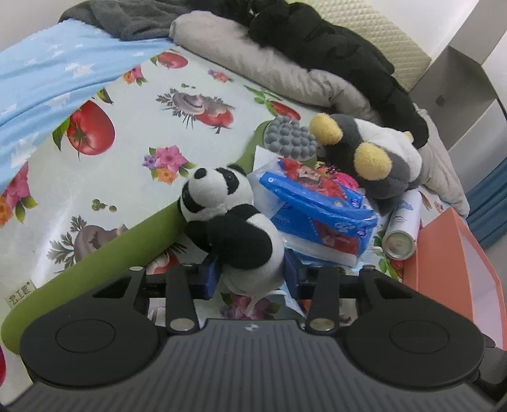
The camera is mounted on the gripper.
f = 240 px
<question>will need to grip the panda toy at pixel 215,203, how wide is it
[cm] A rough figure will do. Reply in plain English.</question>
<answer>A gripper closing on the panda toy at pixel 215,203 needs an opening of about 5 cm.</answer>
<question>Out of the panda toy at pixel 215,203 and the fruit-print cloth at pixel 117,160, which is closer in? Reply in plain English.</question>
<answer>Of the fruit-print cloth at pixel 117,160 and the panda toy at pixel 215,203, the one nearer the lens is the panda toy.</answer>
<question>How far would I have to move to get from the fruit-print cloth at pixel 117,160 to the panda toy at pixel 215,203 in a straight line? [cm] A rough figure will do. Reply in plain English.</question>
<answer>Between the fruit-print cloth at pixel 117,160 and the panda toy at pixel 215,203, the distance is 15 cm.</answer>
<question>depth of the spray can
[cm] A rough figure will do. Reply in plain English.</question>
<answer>The depth of the spray can is 33 cm.</answer>
